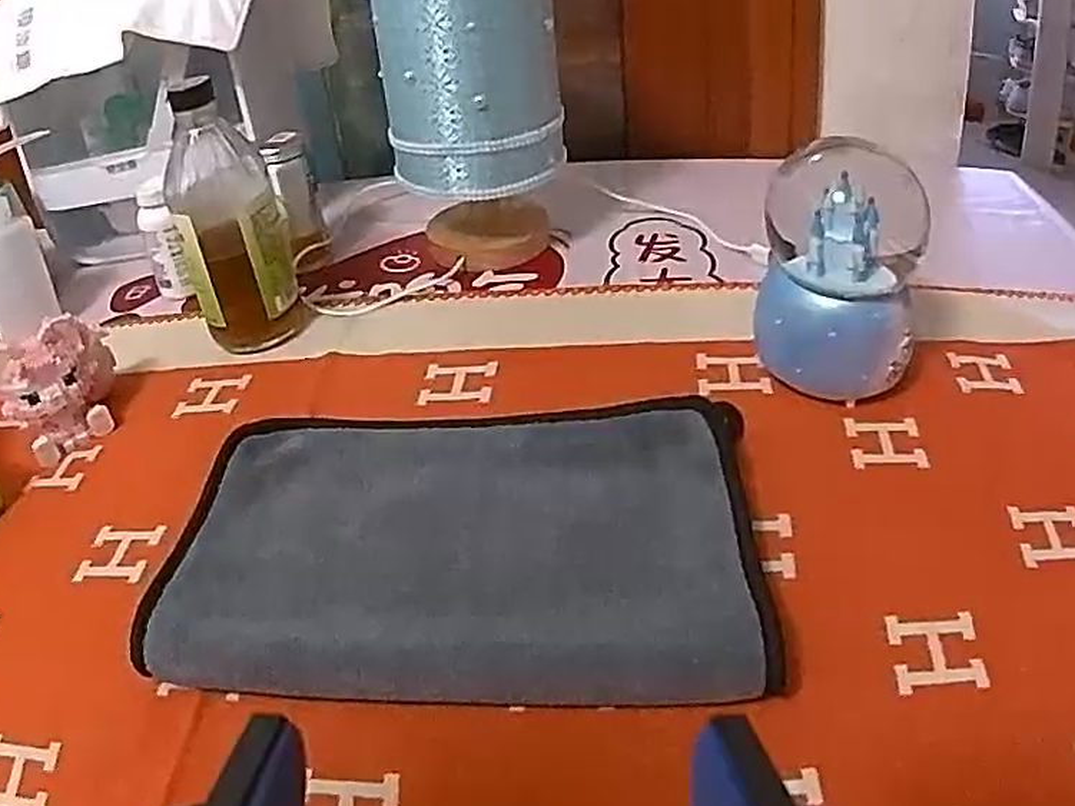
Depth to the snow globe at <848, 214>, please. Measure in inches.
17.6 inches, roughly.

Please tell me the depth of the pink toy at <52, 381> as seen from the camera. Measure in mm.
Its depth is about 522 millimeters.

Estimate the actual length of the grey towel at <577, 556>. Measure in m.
I'd say 0.290 meters.

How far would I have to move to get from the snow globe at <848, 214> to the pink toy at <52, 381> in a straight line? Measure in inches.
Best guess: 19.8 inches.

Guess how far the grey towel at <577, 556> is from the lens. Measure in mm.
The camera is 419 millimeters from the grey towel at <577, 556>.

